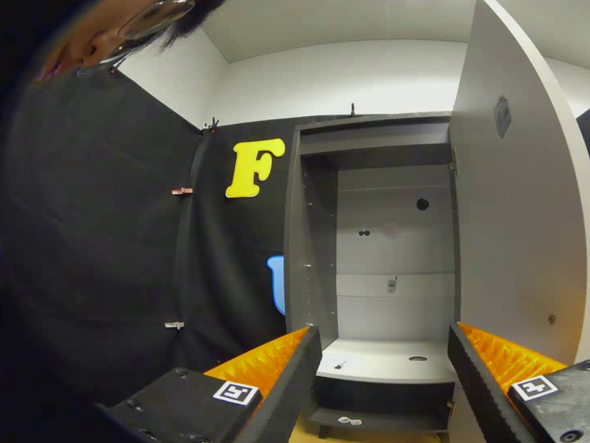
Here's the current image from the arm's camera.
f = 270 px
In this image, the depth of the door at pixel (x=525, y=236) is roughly 12.8 cm.
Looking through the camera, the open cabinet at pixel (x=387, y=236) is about 69.6 cm away.
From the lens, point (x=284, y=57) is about 132.8 cm away.
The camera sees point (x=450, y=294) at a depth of 59.6 cm.
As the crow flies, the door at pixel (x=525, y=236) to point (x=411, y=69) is 135.0 cm.
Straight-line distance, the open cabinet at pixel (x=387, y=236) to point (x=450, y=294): 26.4 cm.
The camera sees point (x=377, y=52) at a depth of 114.4 cm.
